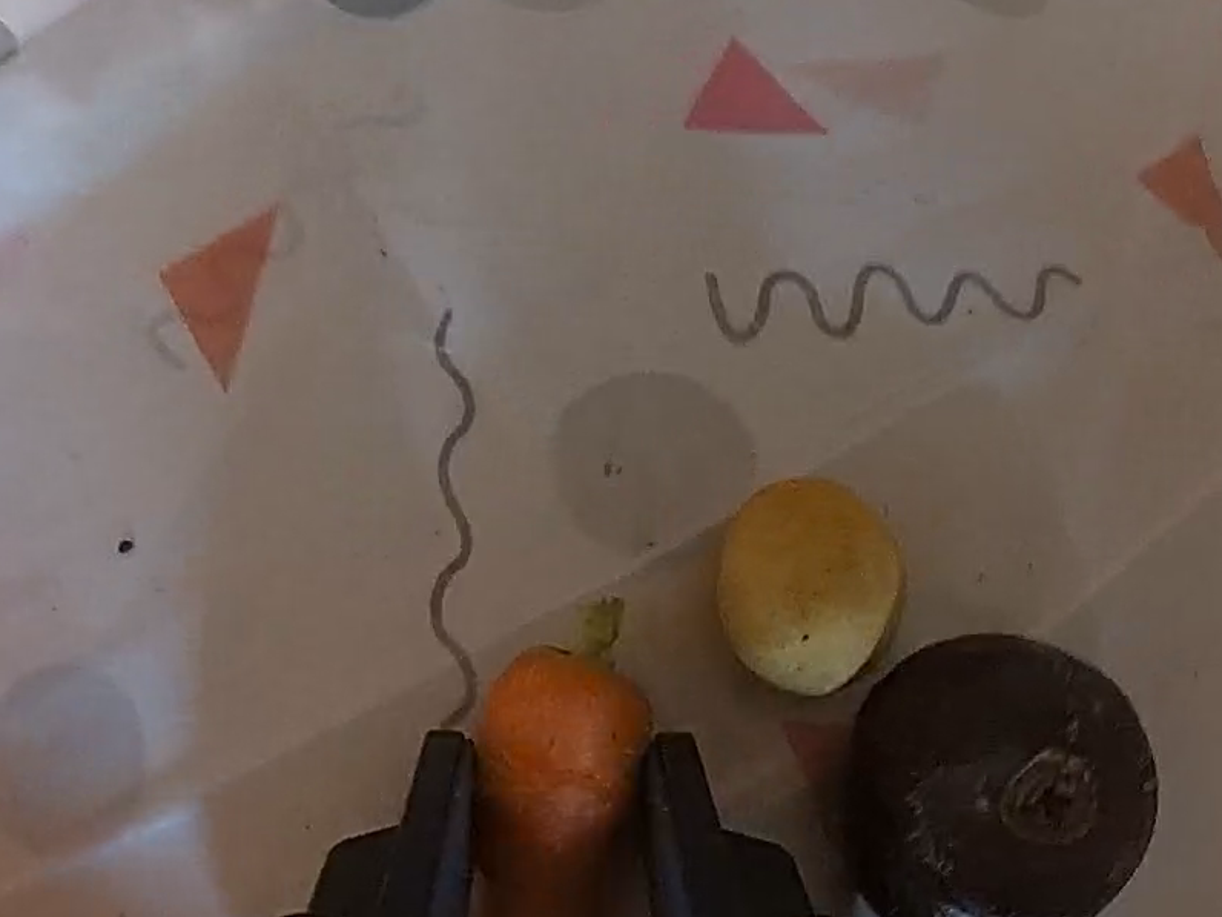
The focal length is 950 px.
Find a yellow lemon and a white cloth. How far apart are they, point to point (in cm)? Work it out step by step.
Yellow lemon: at (811, 584), depth: about 11.6 cm
White cloth: at (869, 135), depth: about 16.2 cm
Difference in the image plane: about 8.5 cm
Depth difference = 16.2 - 11.6 = 4.6 cm
Straight-line distance = sqrt(difference in the image plane^2 + depth difference^2) = sqrt(8.5^2 + 4.6^2) = 9.7 cm
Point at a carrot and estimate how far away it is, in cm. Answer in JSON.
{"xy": [562, 750], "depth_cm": 10.9}
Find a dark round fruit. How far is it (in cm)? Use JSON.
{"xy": [1007, 791], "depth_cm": 10.2}
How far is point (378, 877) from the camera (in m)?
0.089
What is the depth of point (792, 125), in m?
0.164
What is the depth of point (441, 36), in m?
0.174
